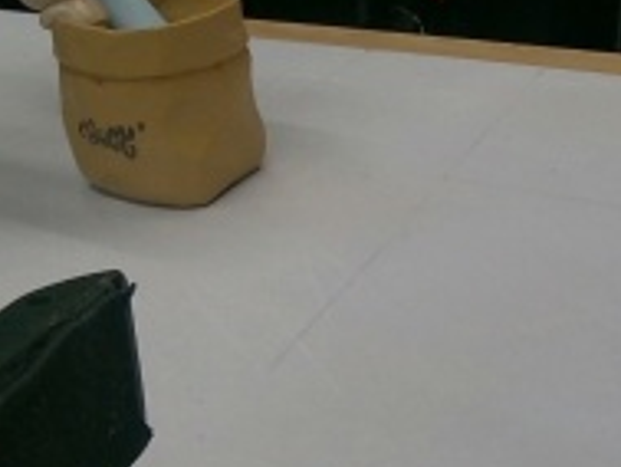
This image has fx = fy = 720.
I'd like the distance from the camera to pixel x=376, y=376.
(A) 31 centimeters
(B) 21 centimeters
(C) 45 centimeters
B

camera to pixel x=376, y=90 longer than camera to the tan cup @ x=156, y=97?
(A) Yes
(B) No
A

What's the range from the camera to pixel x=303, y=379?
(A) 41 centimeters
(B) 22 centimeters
B

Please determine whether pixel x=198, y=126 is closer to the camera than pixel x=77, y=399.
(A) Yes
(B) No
B

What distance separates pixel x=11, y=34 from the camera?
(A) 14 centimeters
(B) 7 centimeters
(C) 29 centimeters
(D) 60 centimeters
D

